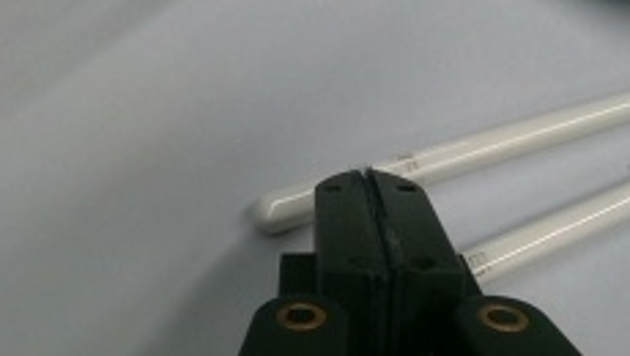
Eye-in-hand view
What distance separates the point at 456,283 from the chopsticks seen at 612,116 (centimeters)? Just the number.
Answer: 8.5
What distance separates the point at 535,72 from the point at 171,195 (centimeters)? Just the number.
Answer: 9.1
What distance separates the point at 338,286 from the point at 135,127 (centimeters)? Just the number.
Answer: 7.5
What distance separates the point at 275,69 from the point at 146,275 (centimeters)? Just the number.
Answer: 5.6
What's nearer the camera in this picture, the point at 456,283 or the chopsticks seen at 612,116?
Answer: point at 456,283
